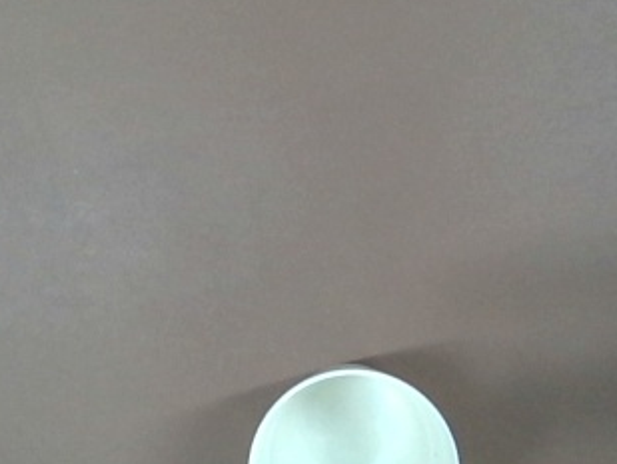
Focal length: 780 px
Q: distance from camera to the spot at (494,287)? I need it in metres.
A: ~0.362 metres
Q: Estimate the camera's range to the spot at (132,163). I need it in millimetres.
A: ~368 millimetres
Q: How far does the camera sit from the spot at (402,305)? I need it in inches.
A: ~14.3 inches
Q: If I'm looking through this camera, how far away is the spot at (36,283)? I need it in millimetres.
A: ~368 millimetres
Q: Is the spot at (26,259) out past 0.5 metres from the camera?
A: No
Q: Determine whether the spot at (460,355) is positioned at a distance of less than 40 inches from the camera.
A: Yes
